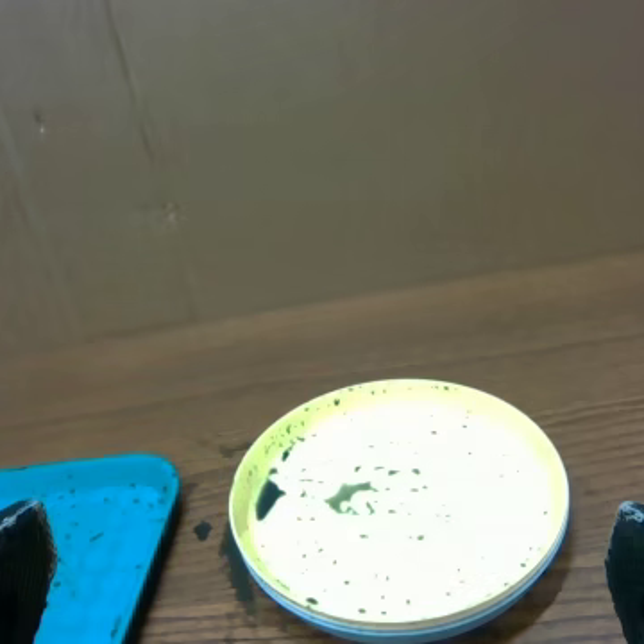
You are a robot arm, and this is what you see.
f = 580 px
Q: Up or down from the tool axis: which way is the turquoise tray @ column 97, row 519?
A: down
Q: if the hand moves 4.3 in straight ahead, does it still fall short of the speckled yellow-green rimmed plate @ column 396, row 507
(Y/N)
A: Y
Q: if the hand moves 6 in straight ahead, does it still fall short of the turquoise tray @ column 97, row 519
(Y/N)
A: Y
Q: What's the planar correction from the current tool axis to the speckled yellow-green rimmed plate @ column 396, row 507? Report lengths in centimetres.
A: 3.8 cm right, then 16.1 cm down
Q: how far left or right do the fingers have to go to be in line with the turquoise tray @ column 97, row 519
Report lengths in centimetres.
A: 15.1 cm left
